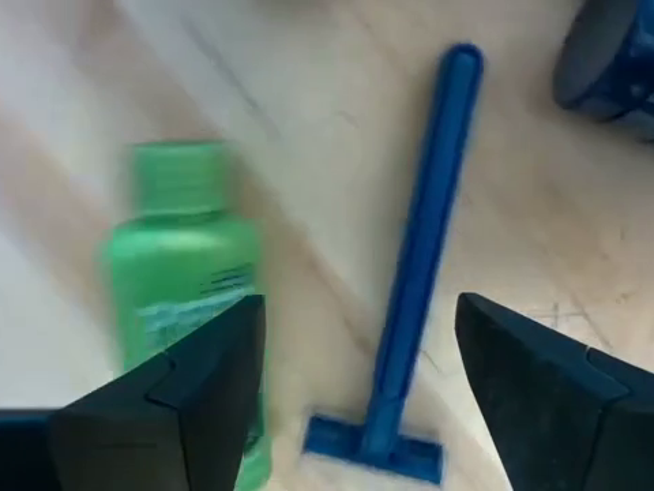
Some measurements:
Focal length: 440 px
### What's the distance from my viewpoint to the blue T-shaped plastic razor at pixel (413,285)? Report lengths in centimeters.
11.2 centimeters

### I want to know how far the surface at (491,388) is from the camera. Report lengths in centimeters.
9.8 centimeters

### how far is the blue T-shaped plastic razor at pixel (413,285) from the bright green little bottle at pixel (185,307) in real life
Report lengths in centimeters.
5.5 centimeters

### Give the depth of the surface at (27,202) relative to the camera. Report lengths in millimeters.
130 millimeters

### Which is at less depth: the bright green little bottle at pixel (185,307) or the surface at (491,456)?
the bright green little bottle at pixel (185,307)

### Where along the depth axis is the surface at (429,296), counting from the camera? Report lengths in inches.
4.5 inches

